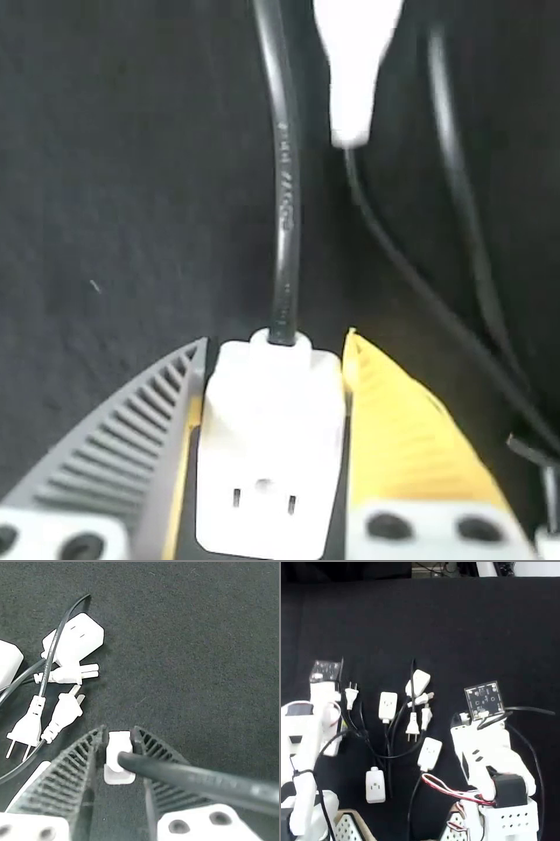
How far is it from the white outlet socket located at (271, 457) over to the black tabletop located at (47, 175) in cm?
8.6 cm
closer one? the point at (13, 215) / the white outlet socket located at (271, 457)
The white outlet socket located at (271, 457)
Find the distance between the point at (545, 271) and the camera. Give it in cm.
13.7 cm
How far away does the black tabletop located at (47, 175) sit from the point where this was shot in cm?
12.9 cm
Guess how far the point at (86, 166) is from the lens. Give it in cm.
12.9 cm
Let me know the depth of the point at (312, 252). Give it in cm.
13.5 cm
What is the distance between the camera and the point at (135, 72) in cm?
12.3 cm
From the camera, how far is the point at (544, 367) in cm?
14.4 cm
